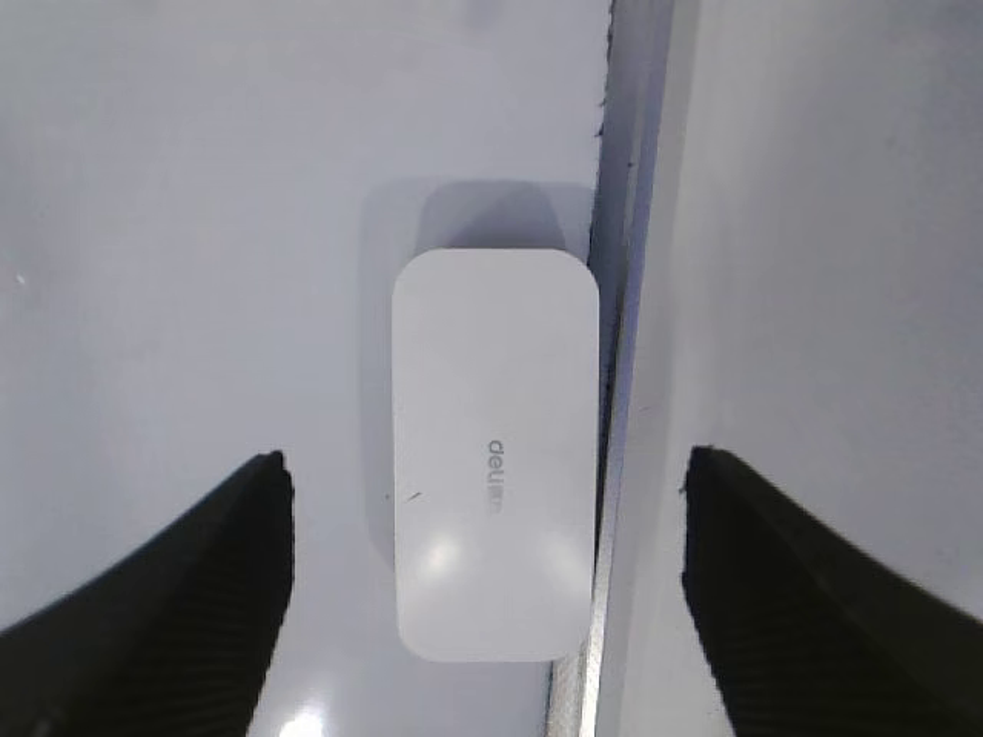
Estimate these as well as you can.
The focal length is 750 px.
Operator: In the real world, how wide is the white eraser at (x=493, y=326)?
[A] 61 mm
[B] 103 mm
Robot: [A]
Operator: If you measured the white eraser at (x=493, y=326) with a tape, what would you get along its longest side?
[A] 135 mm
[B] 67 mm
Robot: [A]
